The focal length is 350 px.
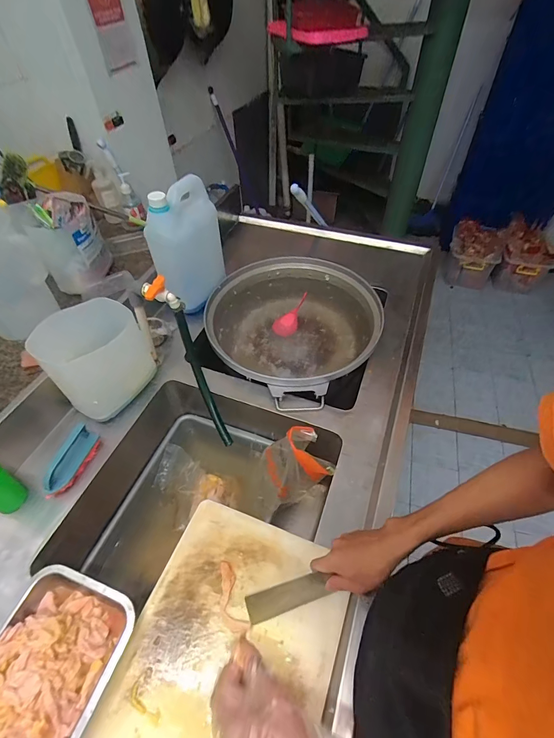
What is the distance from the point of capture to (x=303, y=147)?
80.86 inches

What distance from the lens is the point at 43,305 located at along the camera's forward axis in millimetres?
867

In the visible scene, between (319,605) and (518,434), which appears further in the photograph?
(518,434)

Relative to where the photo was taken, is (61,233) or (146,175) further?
(146,175)

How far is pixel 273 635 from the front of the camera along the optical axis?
52.4 cm

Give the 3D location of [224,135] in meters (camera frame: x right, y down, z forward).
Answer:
(-0.262, -1.177, 1.742)

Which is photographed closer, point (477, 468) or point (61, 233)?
point (61, 233)

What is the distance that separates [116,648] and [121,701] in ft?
0.20

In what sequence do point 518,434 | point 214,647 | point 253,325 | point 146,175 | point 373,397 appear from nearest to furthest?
point 214,647, point 373,397, point 253,325, point 146,175, point 518,434

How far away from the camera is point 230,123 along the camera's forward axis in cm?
179.2

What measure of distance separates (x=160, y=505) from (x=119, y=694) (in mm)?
415

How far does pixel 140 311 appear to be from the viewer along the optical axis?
744 millimetres

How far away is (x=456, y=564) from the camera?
0.42 metres

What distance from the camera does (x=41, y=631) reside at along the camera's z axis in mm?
488

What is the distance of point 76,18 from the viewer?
84.2 cm

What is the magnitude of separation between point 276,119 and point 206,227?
4.478 feet

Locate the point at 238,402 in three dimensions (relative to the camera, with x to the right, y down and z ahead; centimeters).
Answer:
(-8.9, 7.7, 81.0)

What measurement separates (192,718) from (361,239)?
1.24 metres

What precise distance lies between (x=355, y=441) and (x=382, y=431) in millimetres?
72

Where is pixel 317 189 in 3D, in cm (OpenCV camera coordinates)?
(30.5, -136.3, 262.1)

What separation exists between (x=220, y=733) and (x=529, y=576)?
358 mm

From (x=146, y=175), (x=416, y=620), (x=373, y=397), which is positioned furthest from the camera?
(x=146, y=175)

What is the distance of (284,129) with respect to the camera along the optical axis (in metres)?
1.89
